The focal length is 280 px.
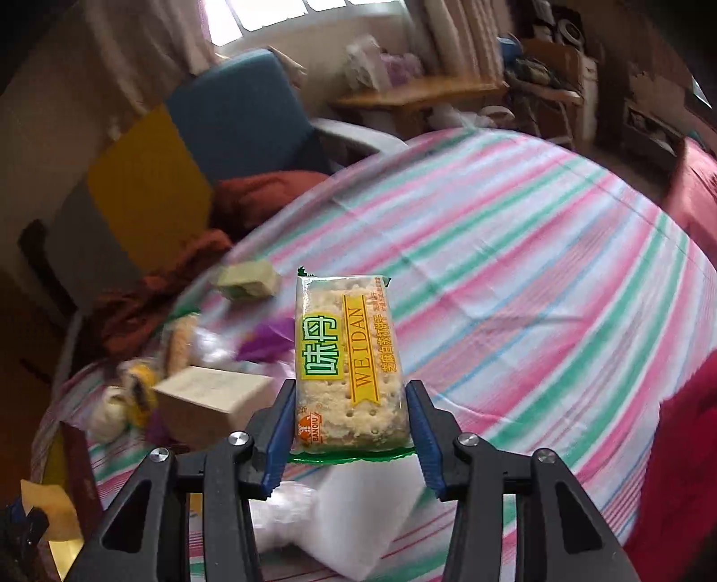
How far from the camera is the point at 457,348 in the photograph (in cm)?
19.9

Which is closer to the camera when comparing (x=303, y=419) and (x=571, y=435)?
(x=303, y=419)

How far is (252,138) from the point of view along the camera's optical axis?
0.672 metres

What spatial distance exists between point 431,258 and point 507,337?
10.9cm

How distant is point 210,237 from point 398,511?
0.398 metres

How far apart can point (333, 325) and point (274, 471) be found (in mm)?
74

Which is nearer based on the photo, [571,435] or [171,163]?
[571,435]

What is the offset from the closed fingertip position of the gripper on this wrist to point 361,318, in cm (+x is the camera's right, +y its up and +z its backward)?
(0.4, 3.4, -0.4)

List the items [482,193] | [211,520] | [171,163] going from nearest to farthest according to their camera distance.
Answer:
[211,520]
[482,193]
[171,163]

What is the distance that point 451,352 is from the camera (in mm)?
198

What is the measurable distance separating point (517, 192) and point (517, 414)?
0.890 ft

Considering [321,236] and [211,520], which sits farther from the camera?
[321,236]

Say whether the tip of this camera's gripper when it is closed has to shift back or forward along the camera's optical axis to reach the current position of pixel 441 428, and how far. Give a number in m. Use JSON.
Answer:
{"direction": "back", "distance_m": 0.046}

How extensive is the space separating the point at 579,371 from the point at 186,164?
965mm

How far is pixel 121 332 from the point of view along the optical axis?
0.294 metres

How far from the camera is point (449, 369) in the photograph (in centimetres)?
19.1

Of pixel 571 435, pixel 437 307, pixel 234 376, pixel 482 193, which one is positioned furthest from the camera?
pixel 482 193

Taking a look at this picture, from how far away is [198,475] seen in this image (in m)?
0.063

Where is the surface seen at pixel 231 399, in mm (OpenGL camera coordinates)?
(-77, -55, -157)

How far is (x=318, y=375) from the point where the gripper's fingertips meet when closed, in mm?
24

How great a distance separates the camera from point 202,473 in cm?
6.4

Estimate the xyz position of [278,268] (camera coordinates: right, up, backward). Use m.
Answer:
(-0.087, 0.053, -0.317)

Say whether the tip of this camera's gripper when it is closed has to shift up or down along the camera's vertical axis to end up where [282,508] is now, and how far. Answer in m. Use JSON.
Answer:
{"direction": "down", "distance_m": 0.088}

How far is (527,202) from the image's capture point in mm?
264

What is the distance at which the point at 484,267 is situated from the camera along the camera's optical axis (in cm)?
23.2

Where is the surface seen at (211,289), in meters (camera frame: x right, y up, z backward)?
(-0.189, 0.031, -0.335)

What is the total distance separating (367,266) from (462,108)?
879 mm
